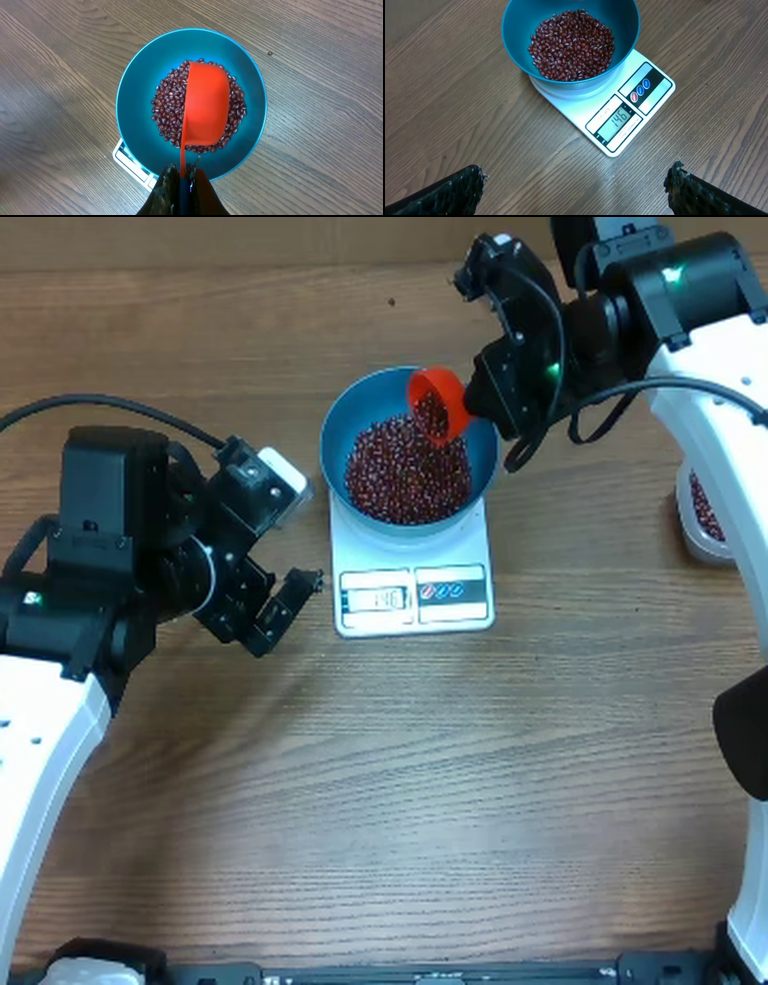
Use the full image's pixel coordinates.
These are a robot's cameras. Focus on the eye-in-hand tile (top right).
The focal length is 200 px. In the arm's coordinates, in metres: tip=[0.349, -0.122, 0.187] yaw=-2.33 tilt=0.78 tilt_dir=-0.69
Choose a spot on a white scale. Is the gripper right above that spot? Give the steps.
White scale: pixel (657, 89)
Where the gripper would land: (585, 173)
Gap right in the picture ≈ 0.108 m
Gap up in the picture ≈ 0.120 m
Picture right, in the arm's axes = (cos(yaw), sin(yaw)) = (cos(-2.33), sin(-2.33)) = (-0.688, -0.725)
Picture up, in the arm's axes = (-sin(yaw), cos(yaw)) = (0.725, -0.688)
Move = gap right × picture right + gap up × picture up = 0.108 × (-0.688, -0.725) + 0.120 × (0.725, -0.688) = (0.013, -0.161) m
Target = tip + move = (0.349, -0.122) + (0.013, -0.161) = (0.362, -0.283) m
Distance to move = √(0.013² + (-0.161)²) = 0.162 m
Lined up (within 0.02 m)? 0.162 ≥ 0.02, so no
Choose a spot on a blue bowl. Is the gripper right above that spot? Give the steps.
Blue bowl: pixel (518, 48)
Where the gripper would land: (585, 173)
Gap right in the picture ≈ -0.088 m
Gap up in the picture ≈ 0.158 m
Picture right, in the arm's axes = (cos(yaw), sin(yaw)) = (cos(-2.33), sin(-2.33)) = (-0.688, -0.725)
Picture up, in the arm's axes = (-sin(yaw), cos(yaw)) = (0.725, -0.688)
Move = gap right × picture right + gap up × picture up = -0.088 × (-0.688, -0.725) + 0.158 × (0.725, -0.688) = (0.175, -0.045) m
Target = tip + move = (0.349, -0.122) + (0.175, -0.045) = (0.524, -0.167) m
Distance to move = √(0.175² + (-0.045)²) = 0.181 m
Lined up (within 0.02 m)? 0.181 ≥ 0.02, so no
